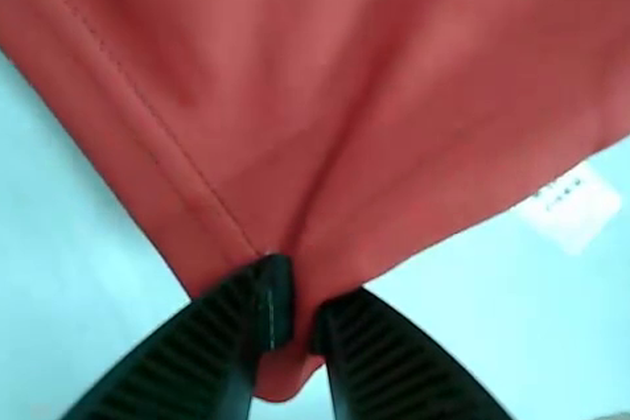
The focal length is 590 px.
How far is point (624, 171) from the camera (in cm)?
16.1
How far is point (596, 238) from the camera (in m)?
0.17
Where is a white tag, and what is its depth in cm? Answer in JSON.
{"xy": [571, 206], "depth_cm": 16.5}
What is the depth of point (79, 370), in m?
0.19
